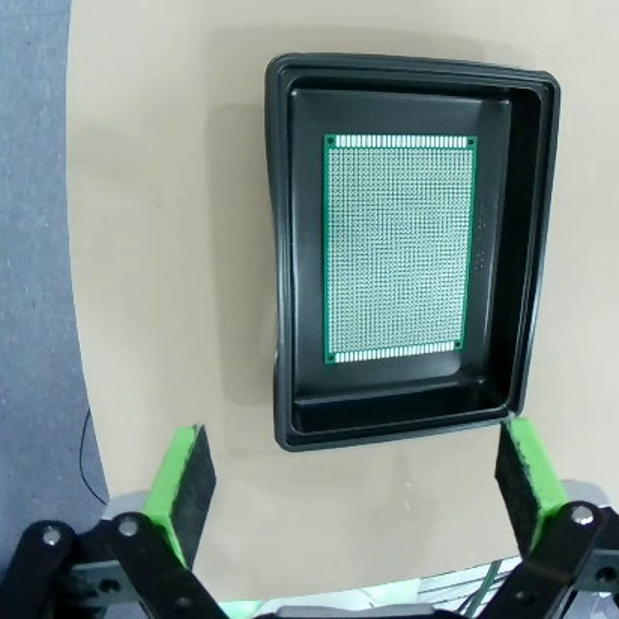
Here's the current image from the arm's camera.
From this photo, how wide is the flat BCB located at 397,245?
Answer:
7.8 centimetres
What is the real-world size of the flat BCB located at 397,245 at its longest?
Answer:
11.7 centimetres
Quick one: depth of the flat BCB located at 397,245?
Answer:
27.2 centimetres
